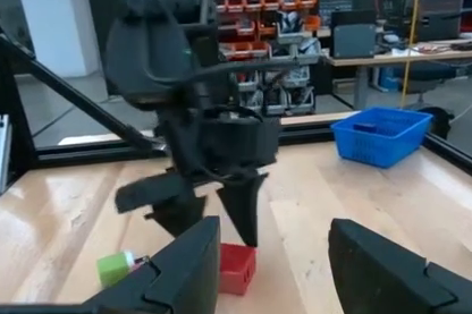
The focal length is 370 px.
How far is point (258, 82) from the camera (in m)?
2.272
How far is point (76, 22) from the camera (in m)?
4.653
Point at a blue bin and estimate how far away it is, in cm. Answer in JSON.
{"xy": [378, 146], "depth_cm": 56.4}
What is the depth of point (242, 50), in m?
2.210
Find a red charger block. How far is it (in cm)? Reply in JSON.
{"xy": [237, 271], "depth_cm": 33.8}
